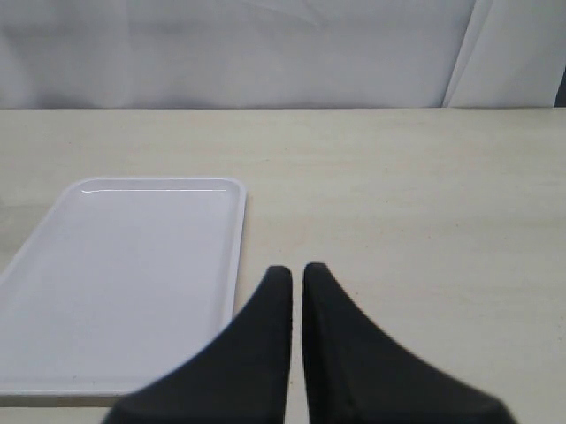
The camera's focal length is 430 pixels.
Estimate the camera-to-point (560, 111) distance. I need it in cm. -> 62.9 cm.
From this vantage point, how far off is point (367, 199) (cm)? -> 44.6 cm.
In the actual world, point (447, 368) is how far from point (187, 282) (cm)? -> 20.1 cm.
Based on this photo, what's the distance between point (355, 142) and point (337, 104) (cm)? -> 10.6 cm.
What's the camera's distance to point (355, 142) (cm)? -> 54.8 cm.
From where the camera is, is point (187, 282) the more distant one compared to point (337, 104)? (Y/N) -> N.
